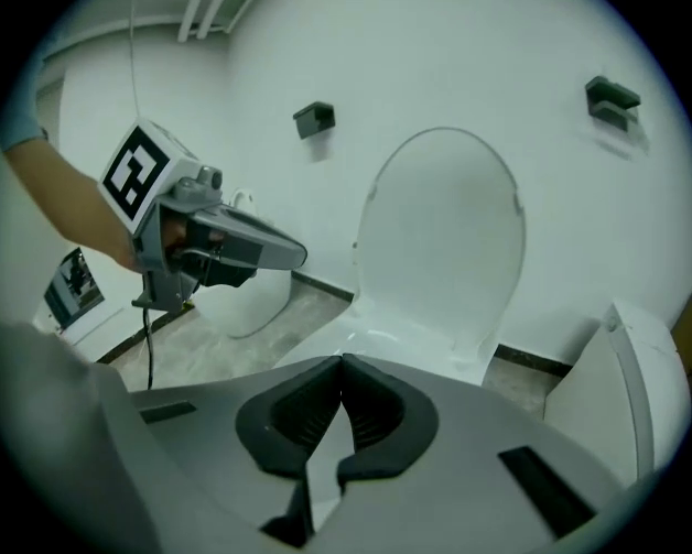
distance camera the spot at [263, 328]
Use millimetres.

1000 millimetres

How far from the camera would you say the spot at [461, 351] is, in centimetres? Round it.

31 centimetres

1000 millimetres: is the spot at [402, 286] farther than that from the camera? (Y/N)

N

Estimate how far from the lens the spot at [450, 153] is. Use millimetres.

245 millimetres

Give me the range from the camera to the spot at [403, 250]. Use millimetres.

385 millimetres

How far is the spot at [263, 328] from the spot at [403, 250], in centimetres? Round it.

99 centimetres

